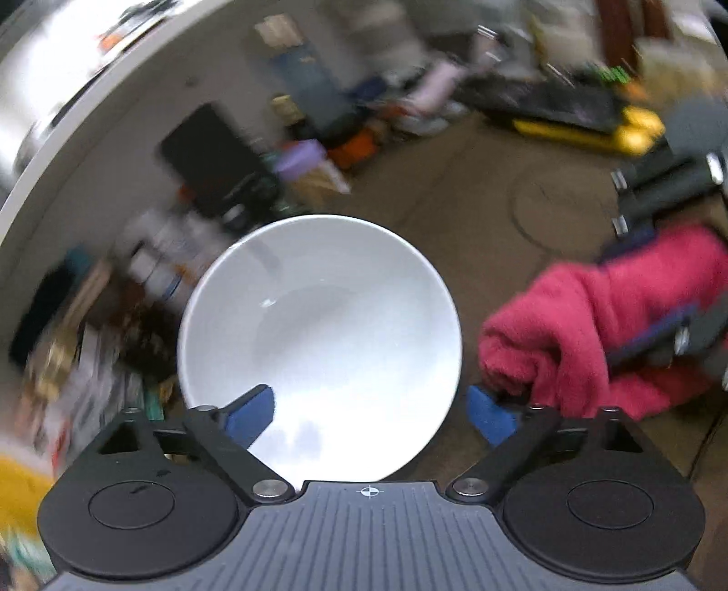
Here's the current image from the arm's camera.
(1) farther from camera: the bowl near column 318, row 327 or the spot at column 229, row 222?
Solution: The spot at column 229, row 222.
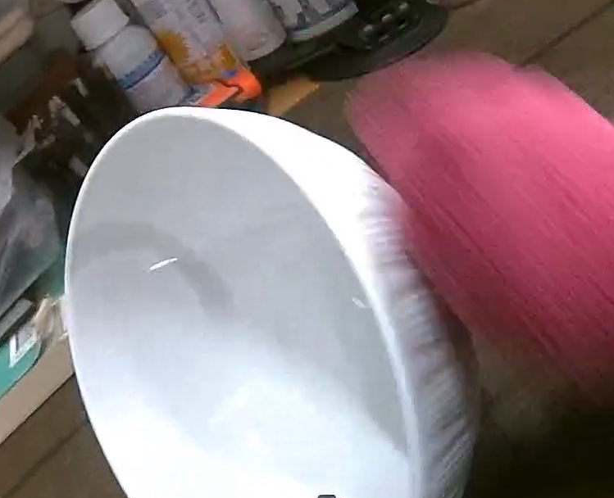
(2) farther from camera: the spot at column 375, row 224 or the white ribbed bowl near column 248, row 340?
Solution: The white ribbed bowl near column 248, row 340.
